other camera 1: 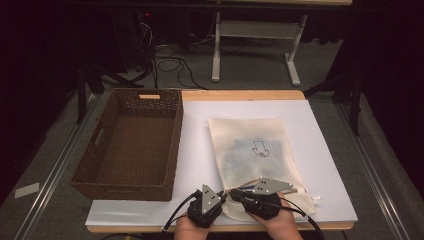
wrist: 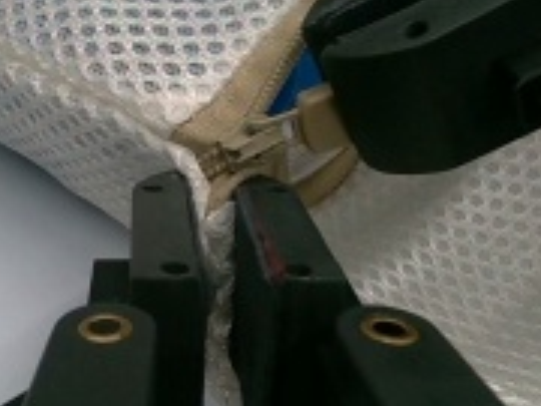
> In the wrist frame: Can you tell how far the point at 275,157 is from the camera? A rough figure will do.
approx. 10 cm
